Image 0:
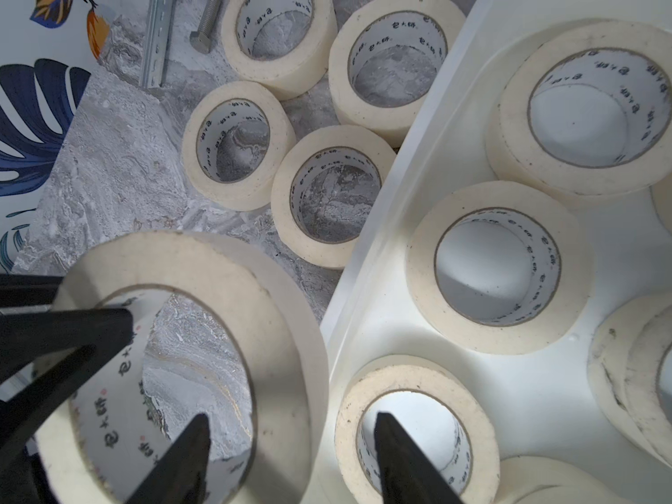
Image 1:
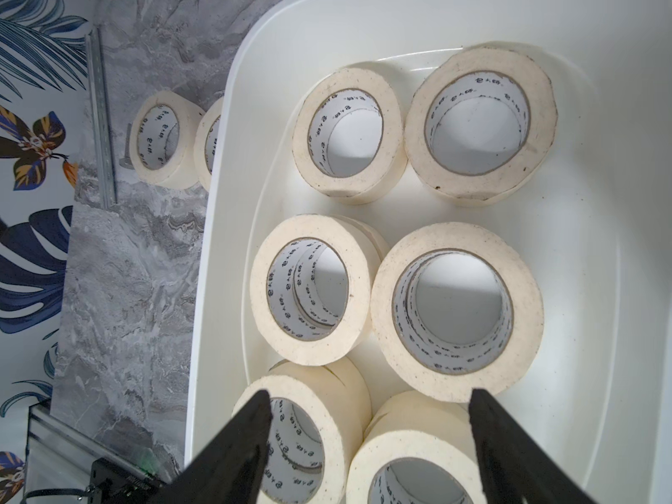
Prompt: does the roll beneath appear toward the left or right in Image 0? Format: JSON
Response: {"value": "right"}

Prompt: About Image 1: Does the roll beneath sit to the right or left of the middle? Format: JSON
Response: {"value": "right"}

